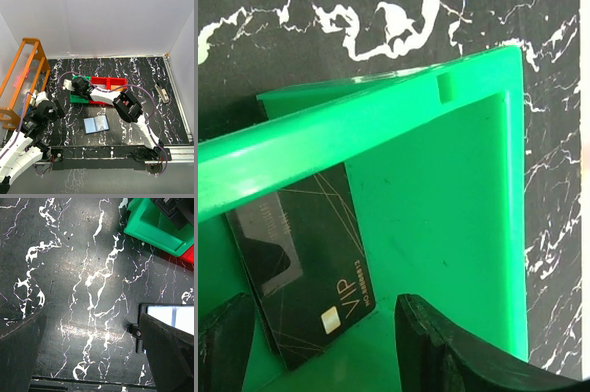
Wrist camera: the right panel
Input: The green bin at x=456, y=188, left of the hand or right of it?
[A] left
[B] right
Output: B
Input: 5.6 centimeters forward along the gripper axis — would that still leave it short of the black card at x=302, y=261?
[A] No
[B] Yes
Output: A
